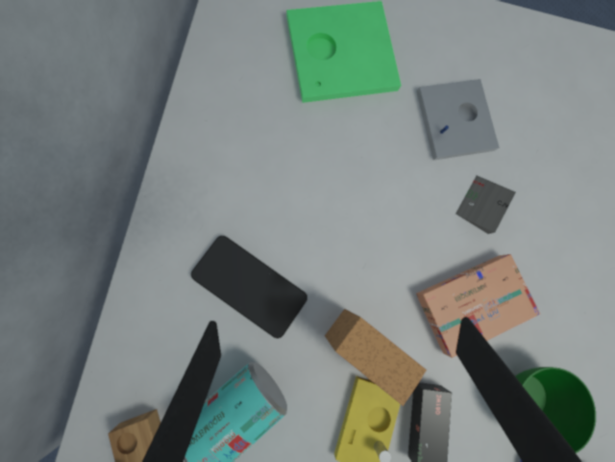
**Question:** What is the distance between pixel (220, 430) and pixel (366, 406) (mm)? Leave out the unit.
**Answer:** 186

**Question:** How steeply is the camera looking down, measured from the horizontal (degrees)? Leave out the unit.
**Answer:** 81

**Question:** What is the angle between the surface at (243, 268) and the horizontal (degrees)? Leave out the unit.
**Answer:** 0

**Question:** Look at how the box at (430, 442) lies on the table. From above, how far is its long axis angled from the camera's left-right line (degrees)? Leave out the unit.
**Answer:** 82

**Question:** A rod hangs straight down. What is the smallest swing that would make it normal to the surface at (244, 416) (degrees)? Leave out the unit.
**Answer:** 2

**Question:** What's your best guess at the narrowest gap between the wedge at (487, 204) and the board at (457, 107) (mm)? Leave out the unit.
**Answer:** 33

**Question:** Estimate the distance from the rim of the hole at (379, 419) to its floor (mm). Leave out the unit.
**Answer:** 11

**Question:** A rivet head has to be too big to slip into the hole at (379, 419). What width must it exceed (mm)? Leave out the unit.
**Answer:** 31

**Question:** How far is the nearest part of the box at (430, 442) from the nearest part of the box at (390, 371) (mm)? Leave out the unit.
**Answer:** 43

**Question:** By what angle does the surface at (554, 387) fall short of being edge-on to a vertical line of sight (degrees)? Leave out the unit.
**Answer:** 30

